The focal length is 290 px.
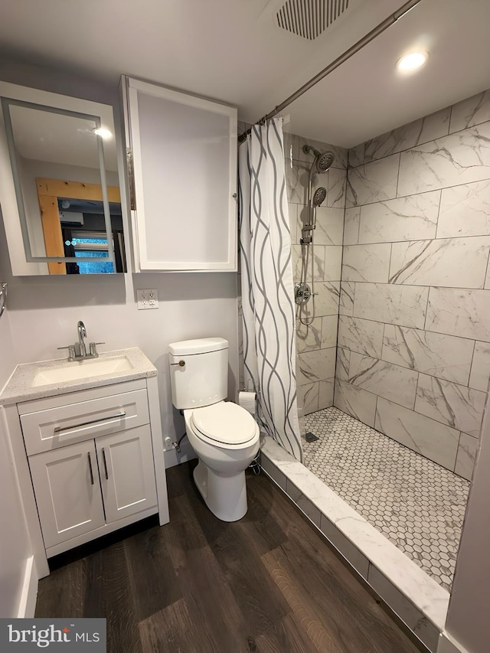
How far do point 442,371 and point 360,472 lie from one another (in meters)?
0.86

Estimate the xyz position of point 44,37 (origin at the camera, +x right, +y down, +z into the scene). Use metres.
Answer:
(-0.83, -1.19, 1.18)

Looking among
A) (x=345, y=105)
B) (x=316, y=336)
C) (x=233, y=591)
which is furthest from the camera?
(x=316, y=336)

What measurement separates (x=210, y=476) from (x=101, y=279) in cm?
129

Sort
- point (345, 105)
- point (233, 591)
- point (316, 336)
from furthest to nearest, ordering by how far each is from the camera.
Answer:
1. point (316, 336)
2. point (345, 105)
3. point (233, 591)

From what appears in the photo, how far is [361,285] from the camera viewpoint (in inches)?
93.1

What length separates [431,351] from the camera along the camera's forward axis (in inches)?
76.1

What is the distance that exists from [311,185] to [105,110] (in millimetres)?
1424

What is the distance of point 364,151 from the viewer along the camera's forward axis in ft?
7.32

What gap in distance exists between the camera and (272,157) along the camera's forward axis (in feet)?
5.35

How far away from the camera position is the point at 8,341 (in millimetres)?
1391

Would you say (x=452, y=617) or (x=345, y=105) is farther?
(x=345, y=105)

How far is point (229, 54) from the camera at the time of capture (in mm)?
1293

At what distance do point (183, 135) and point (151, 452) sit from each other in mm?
1738

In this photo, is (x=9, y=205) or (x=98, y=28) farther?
(x=9, y=205)

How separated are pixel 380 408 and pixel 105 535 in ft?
6.68

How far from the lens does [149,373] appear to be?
141 centimetres

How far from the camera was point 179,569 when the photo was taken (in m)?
1.36

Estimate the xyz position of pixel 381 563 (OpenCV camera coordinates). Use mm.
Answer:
(589, 1019, 1234)

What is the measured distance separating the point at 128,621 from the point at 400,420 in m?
2.00

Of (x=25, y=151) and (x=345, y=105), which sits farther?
(x=345, y=105)

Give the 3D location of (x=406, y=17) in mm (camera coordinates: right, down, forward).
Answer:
(626, -1198, 1112)

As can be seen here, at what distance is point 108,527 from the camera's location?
56.5 inches
